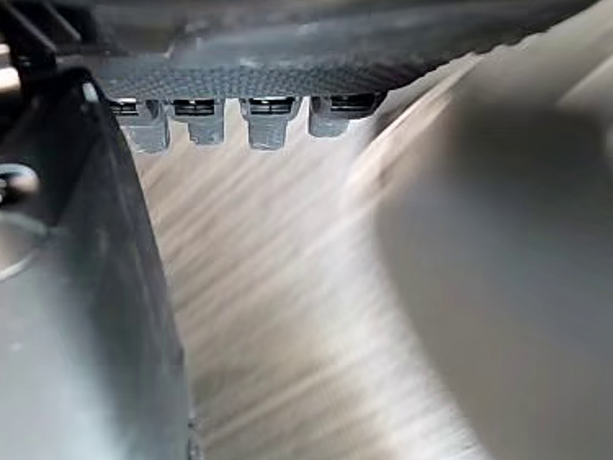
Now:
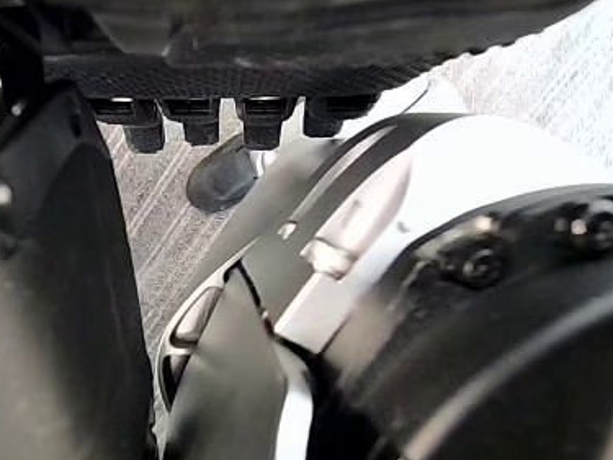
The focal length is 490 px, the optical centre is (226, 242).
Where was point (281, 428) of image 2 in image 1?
out of view
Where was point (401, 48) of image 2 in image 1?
on the gripper
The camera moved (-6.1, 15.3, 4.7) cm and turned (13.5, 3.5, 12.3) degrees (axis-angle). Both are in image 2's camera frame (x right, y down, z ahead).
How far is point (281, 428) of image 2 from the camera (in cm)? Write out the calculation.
In image 1: out of view, so can't triangulate
Depth ≈ 5.6 cm
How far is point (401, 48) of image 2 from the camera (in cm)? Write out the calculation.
In image 1: it moves with the camera, so can't triangulate
Depth ≈ 5.7 cm
